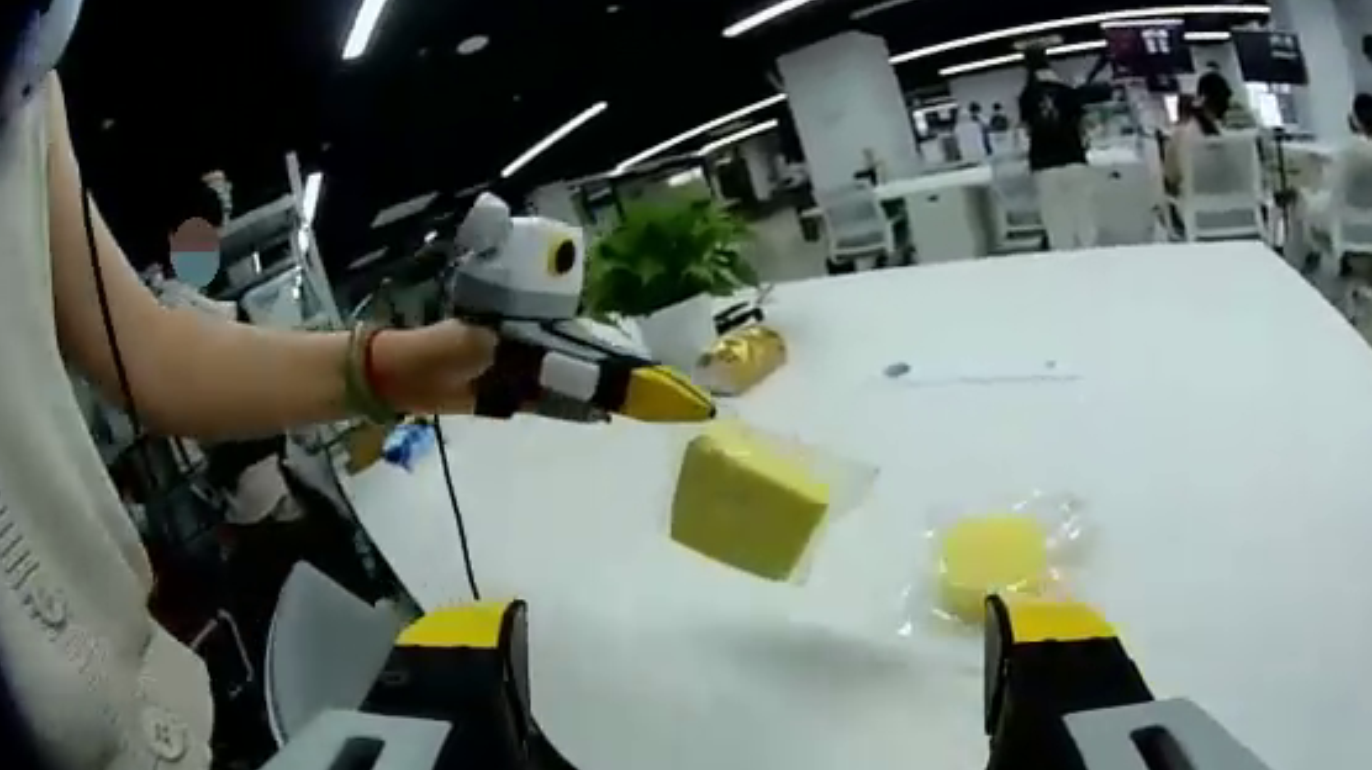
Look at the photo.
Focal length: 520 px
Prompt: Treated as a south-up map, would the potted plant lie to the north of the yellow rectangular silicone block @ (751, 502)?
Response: no

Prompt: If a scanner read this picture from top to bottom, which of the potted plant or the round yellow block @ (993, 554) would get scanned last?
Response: the round yellow block

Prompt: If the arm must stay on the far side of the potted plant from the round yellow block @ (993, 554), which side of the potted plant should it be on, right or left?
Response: left

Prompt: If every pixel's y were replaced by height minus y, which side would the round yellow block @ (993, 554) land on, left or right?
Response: right

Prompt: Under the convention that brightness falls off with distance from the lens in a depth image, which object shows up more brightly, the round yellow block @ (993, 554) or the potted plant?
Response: the round yellow block

